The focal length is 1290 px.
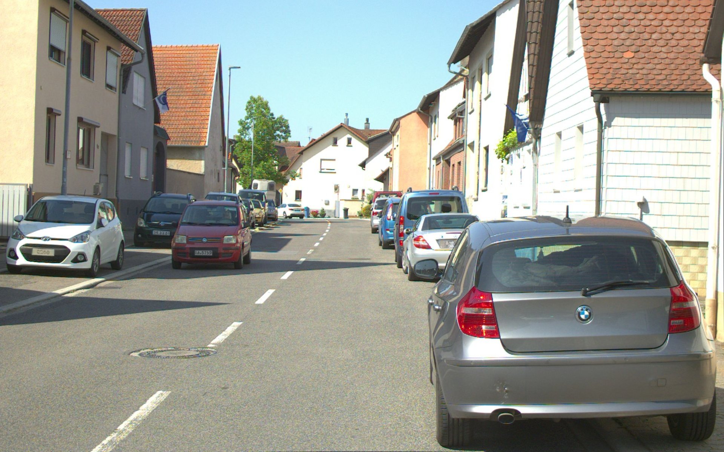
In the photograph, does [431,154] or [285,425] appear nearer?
[285,425]

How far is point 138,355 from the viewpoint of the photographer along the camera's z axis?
1281 cm

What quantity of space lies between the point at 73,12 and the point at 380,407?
3024 centimetres

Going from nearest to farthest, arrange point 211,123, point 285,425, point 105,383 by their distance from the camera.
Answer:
point 285,425, point 105,383, point 211,123

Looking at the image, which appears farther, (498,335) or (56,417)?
(56,417)

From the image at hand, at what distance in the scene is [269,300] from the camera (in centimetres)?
1981

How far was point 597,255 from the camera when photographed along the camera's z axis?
784cm

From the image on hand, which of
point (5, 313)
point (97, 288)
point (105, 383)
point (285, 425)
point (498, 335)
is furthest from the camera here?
point (97, 288)

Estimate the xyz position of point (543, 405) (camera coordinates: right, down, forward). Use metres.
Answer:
(1.05, 1.04, 7.34)

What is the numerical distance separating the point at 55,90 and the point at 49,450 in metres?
29.2

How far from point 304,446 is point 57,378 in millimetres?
3772

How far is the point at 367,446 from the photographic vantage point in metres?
8.22

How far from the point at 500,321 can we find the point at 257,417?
8.40ft

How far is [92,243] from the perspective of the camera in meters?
24.1

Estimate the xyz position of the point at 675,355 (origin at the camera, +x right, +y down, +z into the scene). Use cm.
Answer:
(181, 76, 738)

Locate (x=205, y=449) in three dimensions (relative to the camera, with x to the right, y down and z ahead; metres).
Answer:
(-0.97, 1.43, 8.13)

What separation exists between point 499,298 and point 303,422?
2.19m

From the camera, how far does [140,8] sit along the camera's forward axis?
52606 millimetres

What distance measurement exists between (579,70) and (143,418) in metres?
17.3

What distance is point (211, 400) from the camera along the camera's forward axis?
1011 cm

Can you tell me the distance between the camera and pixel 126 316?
16994mm

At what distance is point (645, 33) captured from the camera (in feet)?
70.8

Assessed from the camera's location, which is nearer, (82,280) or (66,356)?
(66,356)
